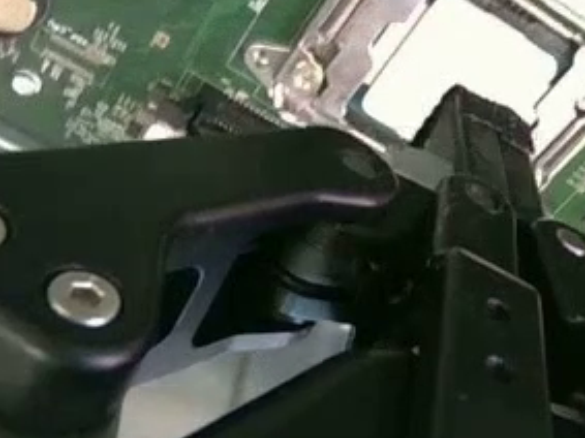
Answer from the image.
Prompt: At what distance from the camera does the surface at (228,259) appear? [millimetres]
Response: 102 millimetres

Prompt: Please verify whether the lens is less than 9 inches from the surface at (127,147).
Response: yep

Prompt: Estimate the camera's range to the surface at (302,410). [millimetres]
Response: 80 millimetres

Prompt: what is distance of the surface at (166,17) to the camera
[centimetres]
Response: 23.1 centimetres

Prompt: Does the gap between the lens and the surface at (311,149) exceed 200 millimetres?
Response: nope

